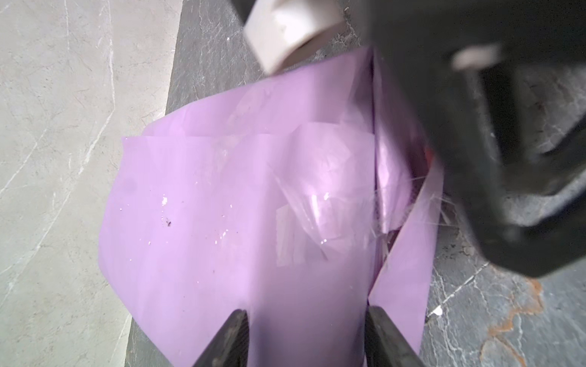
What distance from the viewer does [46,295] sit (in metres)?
0.321

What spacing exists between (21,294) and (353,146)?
1.366 ft

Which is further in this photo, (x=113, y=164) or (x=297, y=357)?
(x=113, y=164)

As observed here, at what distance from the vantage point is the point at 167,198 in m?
0.158

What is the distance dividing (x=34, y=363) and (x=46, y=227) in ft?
0.462

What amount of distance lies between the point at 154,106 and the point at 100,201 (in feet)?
0.536

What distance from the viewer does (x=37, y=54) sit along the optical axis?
0.347 meters

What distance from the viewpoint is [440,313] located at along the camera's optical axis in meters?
0.117

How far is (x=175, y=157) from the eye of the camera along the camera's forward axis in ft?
0.531

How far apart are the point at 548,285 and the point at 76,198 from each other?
1.519ft

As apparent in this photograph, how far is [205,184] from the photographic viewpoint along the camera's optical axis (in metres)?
0.136

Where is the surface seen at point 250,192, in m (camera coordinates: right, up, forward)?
(-0.018, -0.003, 0.109)

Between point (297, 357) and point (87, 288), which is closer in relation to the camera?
point (297, 357)

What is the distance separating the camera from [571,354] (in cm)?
8.8

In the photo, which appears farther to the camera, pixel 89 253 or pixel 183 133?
pixel 89 253

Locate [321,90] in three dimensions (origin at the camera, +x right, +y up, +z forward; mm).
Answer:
(11, 32, 94)

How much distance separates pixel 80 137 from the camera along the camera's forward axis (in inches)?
14.38
